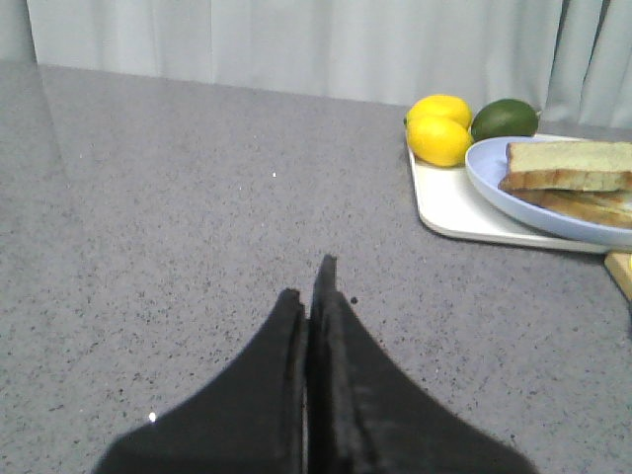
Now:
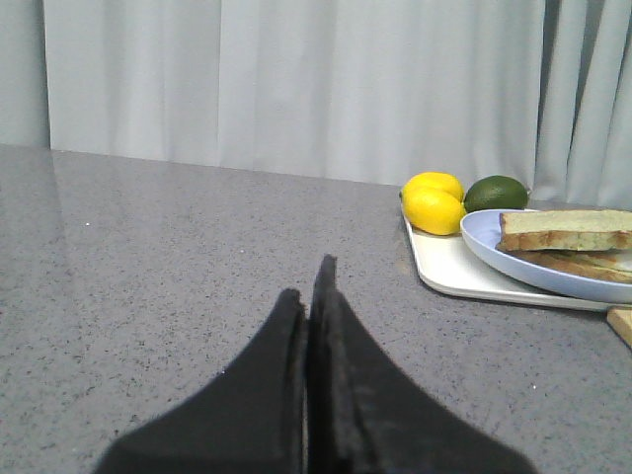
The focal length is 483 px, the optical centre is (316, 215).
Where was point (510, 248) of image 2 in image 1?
[514, 186]
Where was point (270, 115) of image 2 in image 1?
[267, 26]
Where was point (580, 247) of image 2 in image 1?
[586, 187]
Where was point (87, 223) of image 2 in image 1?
[80, 155]
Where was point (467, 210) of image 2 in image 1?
[474, 138]
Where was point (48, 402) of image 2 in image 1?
[54, 359]
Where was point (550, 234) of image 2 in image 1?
[557, 173]
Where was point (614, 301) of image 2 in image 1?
[614, 245]
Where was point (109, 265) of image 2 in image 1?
[105, 205]
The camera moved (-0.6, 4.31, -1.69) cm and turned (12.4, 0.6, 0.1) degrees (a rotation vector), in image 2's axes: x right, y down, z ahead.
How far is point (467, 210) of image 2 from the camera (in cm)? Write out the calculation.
In image 1: (474, 138)
Lens distortion: small
Without the rotation = (474, 138) rotated by (-12.4, -0.6, -0.1) degrees = (467, 243)
Shift in y = 243 − 210 = 33 px
Pixels from centre = 243 − 215 = 28 px
Depth = (focal length × move down − pixels from centre × move ahead) ÷ shift = (483 × 4.31 − 28 × (-1.69)) ÷ 33 = (2081.73 − (-47.32)) ÷ 33 = 2129.05 ÷ 33 = 64.5 cm
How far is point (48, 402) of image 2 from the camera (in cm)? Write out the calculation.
In image 1: (54, 359)
Lens distortion: small
Without the rotation = (54, 359) rotated by (-12.4, -0.6, -0.1) degrees = (22, 485)
Shift in y = 485 − 402 = 83 px
Pixels from centre = 485 − 215 = 270 px
Depth = (focal length × move down − pixels from centre × move ahead) ÷ shift = (483 × 4.31 − 270 × (-1.69)) ÷ 83 = (2081.73 − (-456.3)) ÷ 83 = 2538.03 ÷ 83 = 30.6 cm
